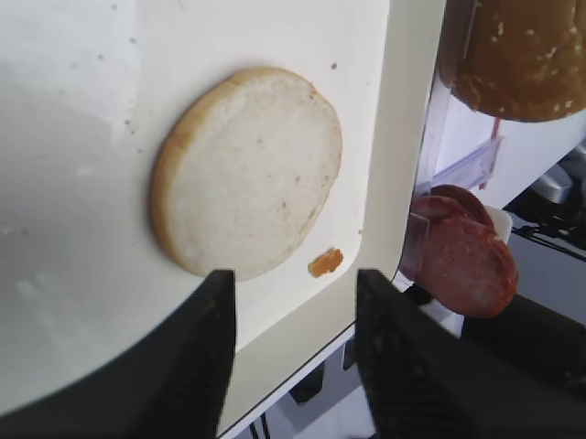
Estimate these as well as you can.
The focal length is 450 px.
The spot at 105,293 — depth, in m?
0.16
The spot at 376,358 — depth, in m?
0.10
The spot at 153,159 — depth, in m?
0.15
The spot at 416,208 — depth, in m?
0.26
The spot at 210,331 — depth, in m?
0.09
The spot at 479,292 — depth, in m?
0.26
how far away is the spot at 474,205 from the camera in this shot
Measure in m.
0.28
